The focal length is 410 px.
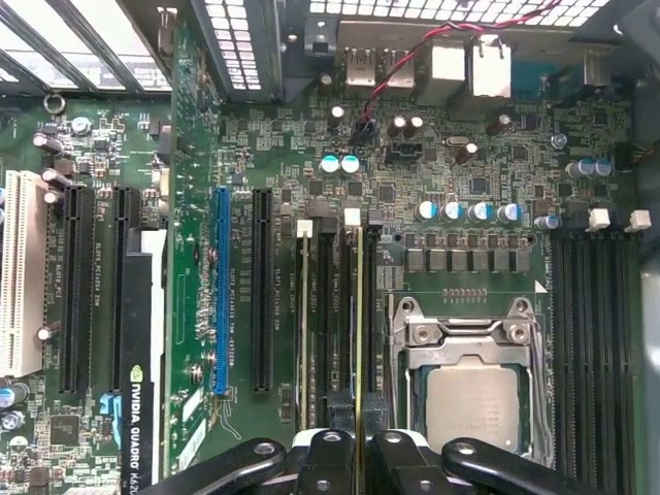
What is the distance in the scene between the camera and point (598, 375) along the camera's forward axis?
7.73 inches

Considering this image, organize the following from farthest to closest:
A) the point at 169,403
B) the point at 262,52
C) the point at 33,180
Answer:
the point at 33,180
the point at 262,52
the point at 169,403

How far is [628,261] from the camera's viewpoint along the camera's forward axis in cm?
20.1

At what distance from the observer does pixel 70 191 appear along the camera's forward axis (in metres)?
0.174

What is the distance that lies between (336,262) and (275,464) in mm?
102

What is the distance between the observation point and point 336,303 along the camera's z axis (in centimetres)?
18.9

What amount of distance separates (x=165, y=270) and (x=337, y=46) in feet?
0.400

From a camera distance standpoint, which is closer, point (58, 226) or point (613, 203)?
point (58, 226)

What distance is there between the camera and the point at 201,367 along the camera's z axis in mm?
146

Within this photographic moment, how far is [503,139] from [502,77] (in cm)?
3.7

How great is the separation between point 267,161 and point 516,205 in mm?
118

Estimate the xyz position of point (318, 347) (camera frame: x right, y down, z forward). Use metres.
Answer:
(-0.005, 0.043, 0.186)

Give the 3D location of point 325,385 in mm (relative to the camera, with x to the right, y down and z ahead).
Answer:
(-1, 60, 185)

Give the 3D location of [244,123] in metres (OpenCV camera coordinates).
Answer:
(-0.039, -0.061, 0.192)

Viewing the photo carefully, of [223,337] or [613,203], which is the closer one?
[223,337]

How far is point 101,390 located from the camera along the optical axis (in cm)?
18.1

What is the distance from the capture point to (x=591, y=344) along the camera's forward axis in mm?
197

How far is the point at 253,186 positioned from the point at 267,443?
11.8 cm

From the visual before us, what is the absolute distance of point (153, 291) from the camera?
0.117m

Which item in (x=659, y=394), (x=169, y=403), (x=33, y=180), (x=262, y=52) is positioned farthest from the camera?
(x=659, y=394)

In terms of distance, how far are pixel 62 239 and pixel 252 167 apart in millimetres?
92

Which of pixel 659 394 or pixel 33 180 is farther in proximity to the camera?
pixel 659 394

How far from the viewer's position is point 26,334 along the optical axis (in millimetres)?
168
